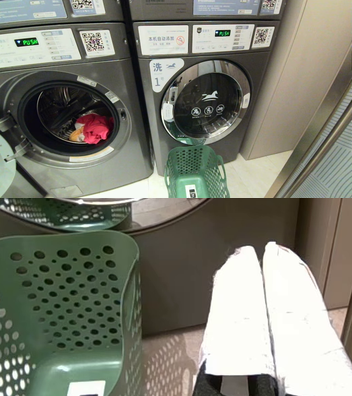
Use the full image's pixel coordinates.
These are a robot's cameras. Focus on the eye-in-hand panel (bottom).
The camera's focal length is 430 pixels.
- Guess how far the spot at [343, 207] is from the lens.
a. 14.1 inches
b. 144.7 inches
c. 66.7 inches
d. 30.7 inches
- d
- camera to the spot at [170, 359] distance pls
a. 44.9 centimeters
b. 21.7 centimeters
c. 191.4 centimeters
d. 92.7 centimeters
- d
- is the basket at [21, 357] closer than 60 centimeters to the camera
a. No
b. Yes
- a
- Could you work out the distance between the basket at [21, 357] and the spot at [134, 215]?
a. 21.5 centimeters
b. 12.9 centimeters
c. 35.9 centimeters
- c
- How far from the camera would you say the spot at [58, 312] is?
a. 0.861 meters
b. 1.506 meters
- a
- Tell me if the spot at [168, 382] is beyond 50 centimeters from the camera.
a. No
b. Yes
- b
